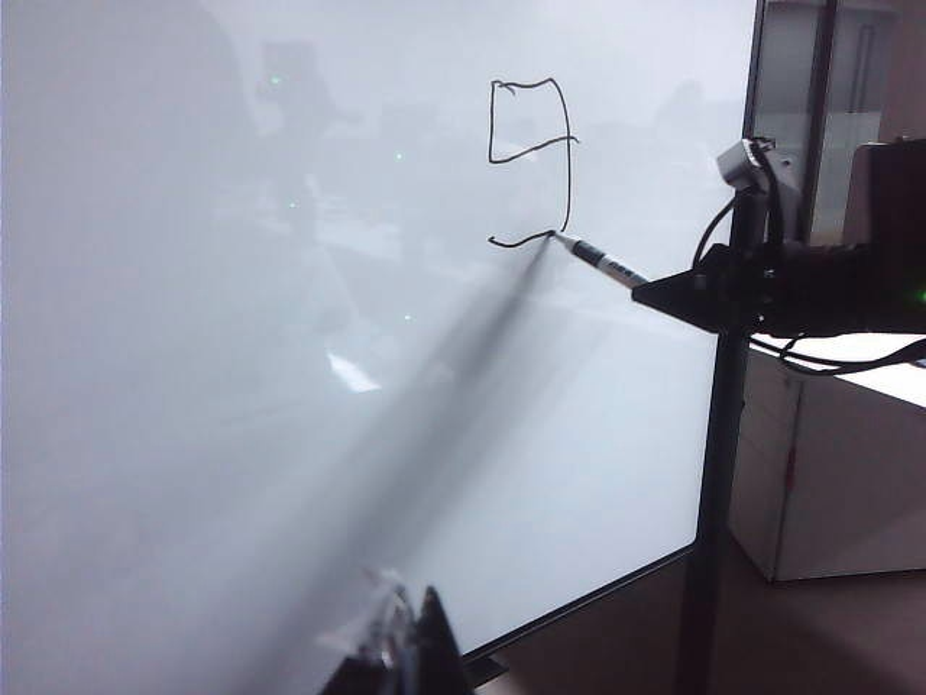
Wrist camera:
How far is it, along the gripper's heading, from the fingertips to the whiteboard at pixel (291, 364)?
Around 32 cm to go.
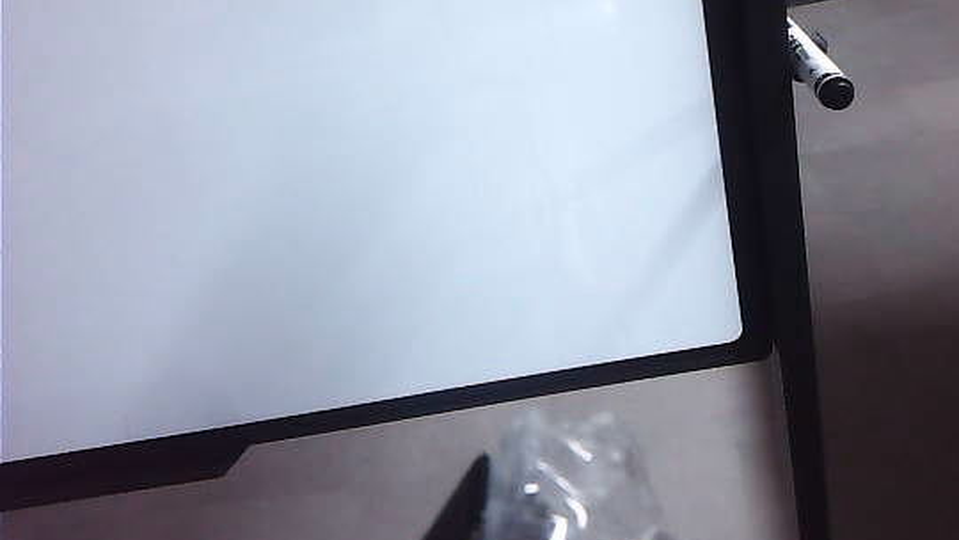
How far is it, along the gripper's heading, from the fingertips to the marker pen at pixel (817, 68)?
Around 30 cm to go.
